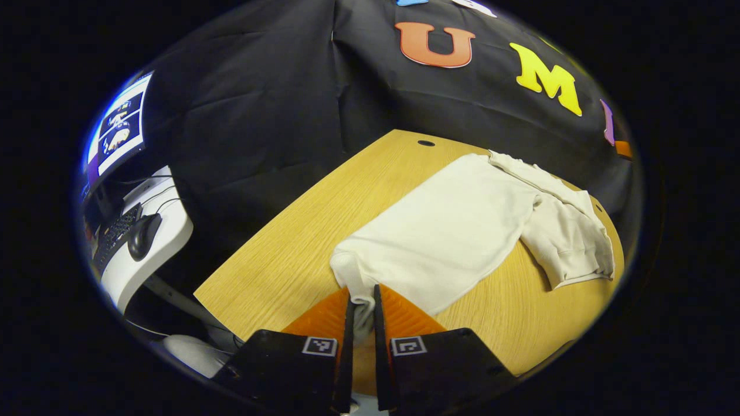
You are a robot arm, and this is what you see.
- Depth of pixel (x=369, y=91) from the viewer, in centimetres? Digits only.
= 57.2
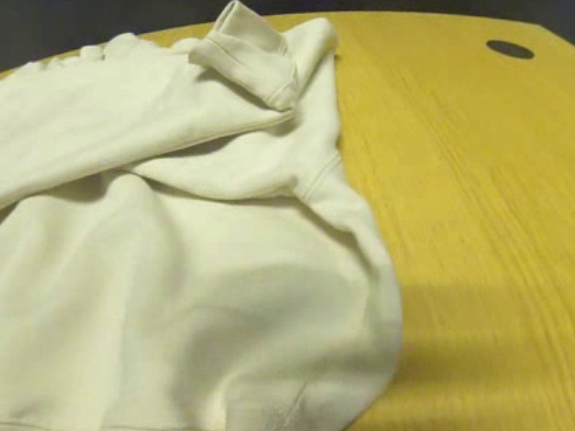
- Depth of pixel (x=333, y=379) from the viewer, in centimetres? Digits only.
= 15.2
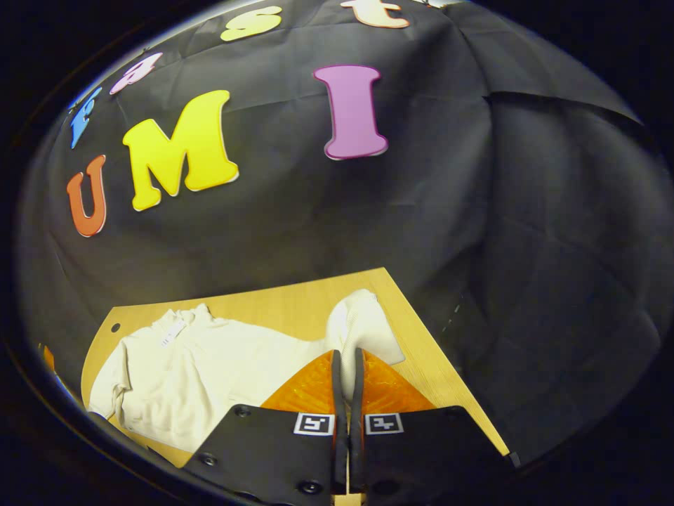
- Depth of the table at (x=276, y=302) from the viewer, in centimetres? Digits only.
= 58.3
